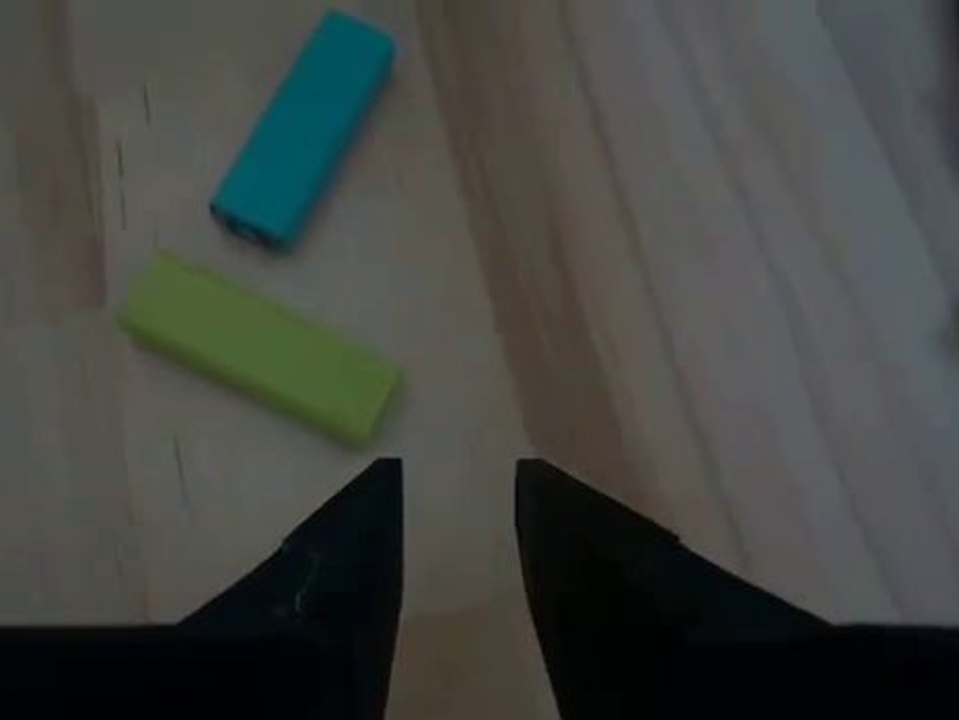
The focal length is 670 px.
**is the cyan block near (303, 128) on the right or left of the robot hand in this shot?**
left

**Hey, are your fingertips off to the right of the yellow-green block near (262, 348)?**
yes

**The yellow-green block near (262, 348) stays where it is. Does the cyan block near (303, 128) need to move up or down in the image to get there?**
down

